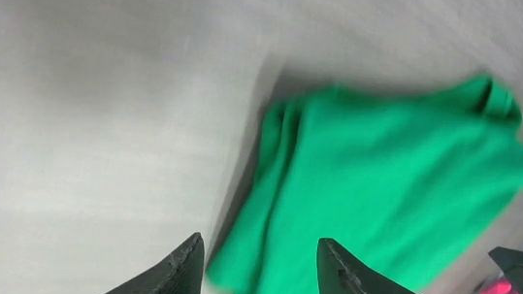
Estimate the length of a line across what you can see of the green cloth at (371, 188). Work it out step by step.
Physical size ≈ 22.3 cm
Edges: (225, 242), (515, 135)
Size in the image = √((515 - 225)² + (242 - 135)²) = 309 px
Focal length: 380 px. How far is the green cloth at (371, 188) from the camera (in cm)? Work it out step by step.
Depth = focal length · physical size / size in the image = 380 · 22.3 / 309 = 27.4 cm
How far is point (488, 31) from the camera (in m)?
0.24
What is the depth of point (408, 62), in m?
0.23
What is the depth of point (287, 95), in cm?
20.6
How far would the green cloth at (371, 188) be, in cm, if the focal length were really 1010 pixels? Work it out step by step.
Depth = focal length · physical size / size in the image = 1010 · 22.3 / 309 = 72.9 cm
